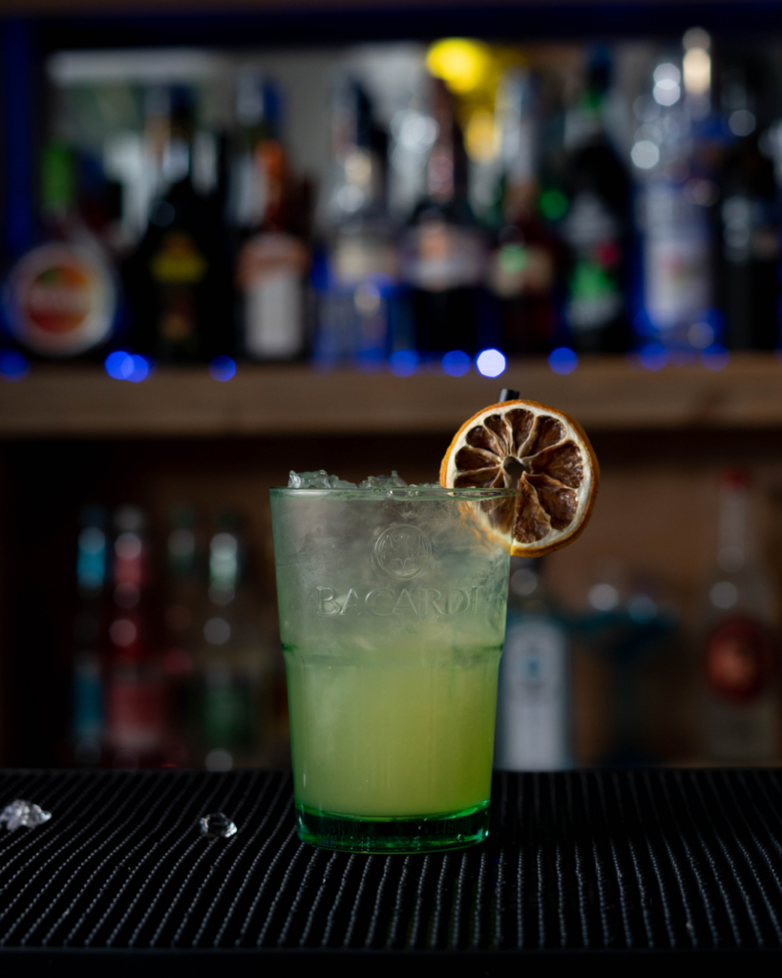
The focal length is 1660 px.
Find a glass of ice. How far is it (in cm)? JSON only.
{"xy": [391, 659], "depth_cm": 61.4}
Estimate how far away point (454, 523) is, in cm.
61.1
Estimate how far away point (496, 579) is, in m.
0.63
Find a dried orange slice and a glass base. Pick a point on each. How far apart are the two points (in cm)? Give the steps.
Dried orange slice: pixel (530, 469), depth: about 66.0 cm
Glass base: pixel (394, 830), depth: about 60.2 cm
Gap in the image plane: about 14.2 cm
Depth gap = 66.0 - 60.2 = 5.8 cm
Distance = sqrt(gap in the image plane^2 + depth gap^2) = sqrt(14.2^2 + 5.8^2) = 15.3 cm
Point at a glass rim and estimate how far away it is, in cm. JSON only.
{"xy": [398, 493], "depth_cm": 60.4}
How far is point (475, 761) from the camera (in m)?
0.62
